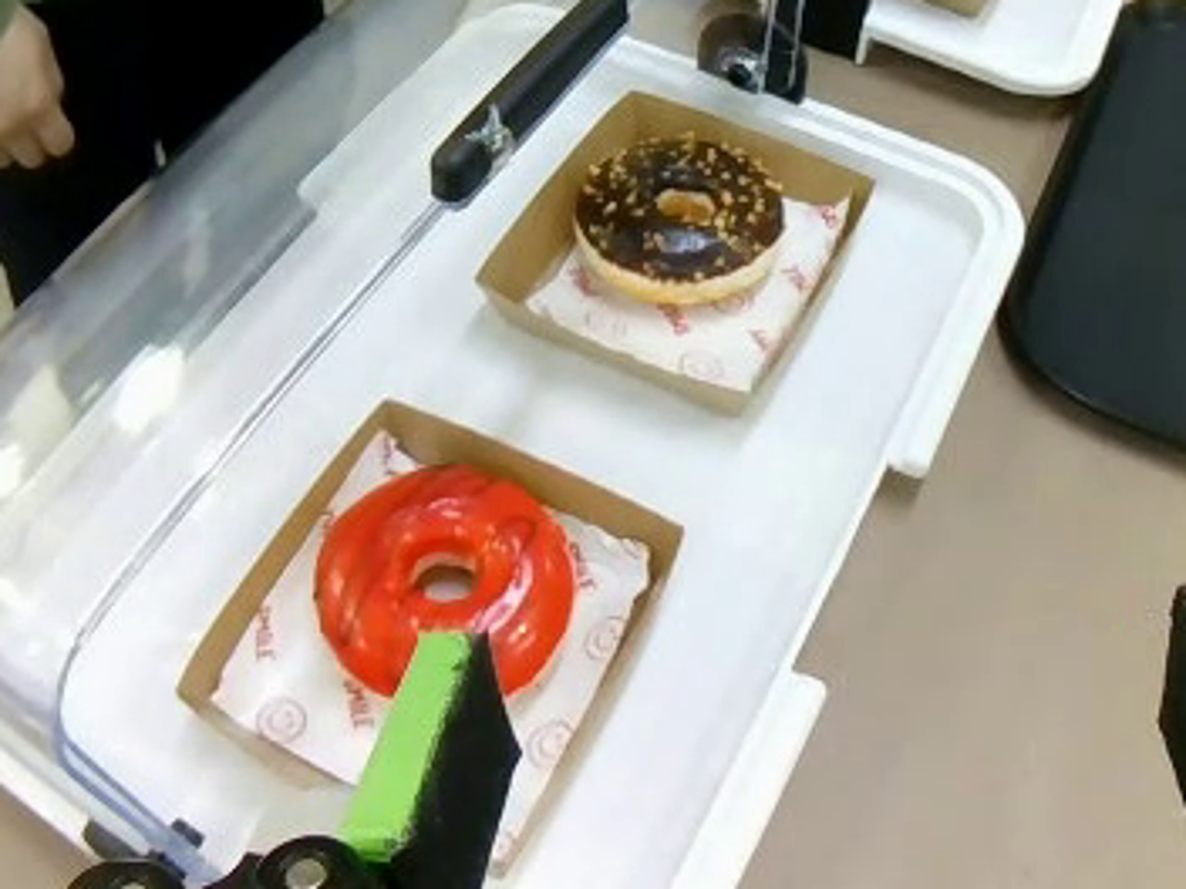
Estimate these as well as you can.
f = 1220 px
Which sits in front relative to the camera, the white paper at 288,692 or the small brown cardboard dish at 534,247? white paper
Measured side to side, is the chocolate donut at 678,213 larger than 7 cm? Yes
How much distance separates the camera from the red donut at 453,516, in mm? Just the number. 415
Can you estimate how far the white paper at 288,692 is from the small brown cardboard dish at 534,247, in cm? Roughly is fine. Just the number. 22
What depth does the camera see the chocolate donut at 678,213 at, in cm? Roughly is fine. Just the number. 54
